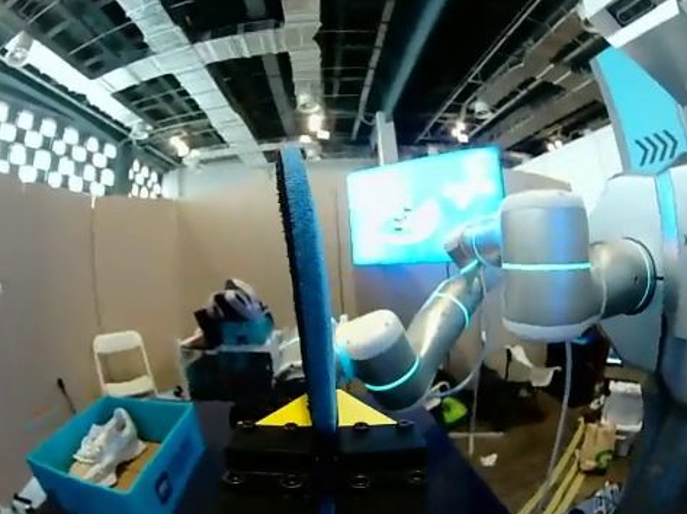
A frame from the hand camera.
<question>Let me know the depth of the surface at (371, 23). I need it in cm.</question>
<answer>about 367.1cm</answer>
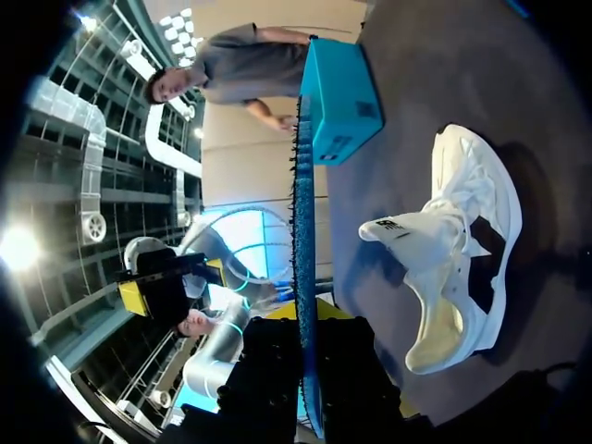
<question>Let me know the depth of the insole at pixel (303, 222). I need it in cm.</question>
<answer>about 8.1cm</answer>
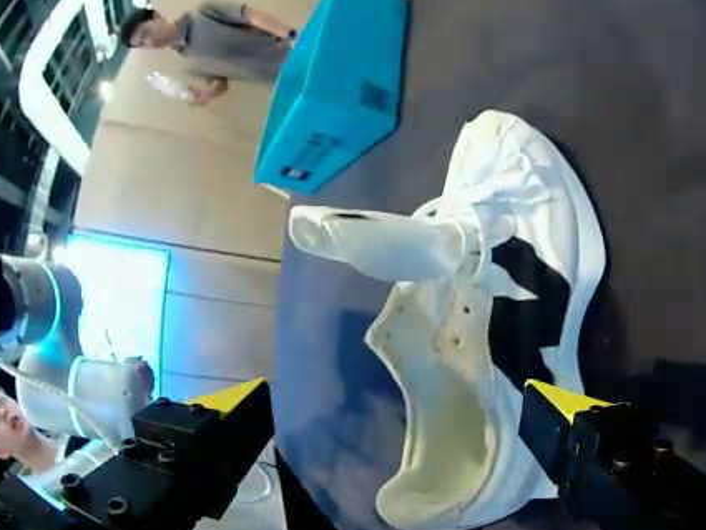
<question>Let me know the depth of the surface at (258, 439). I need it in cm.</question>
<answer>about 10.3cm</answer>
